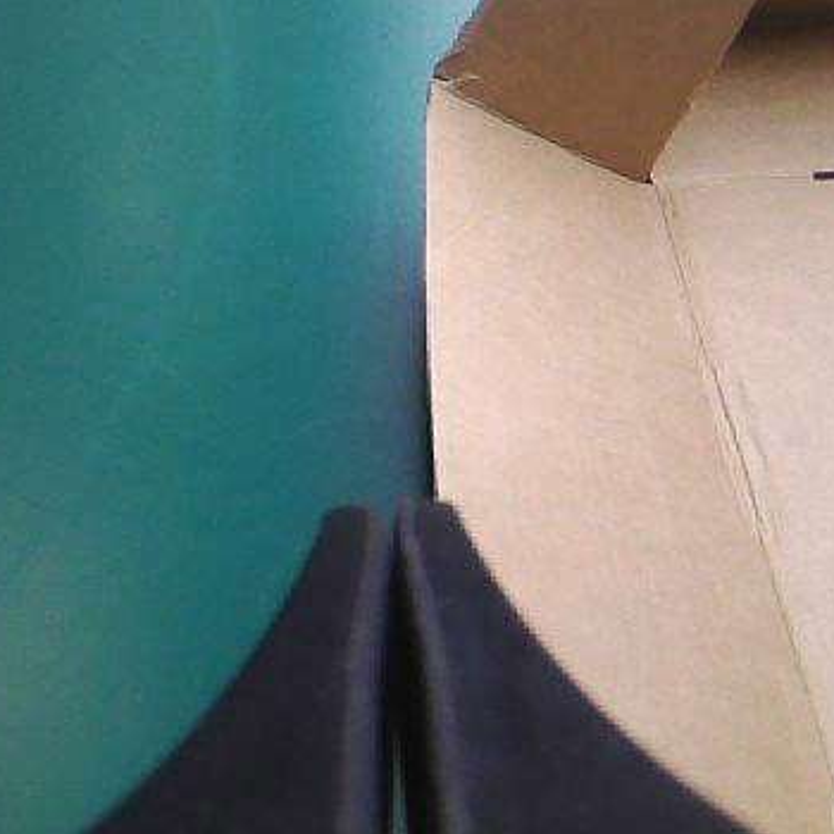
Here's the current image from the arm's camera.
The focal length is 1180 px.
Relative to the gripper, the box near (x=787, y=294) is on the right.
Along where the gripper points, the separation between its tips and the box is 10.9 in.
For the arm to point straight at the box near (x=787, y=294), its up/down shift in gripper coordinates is 3.0 in down.
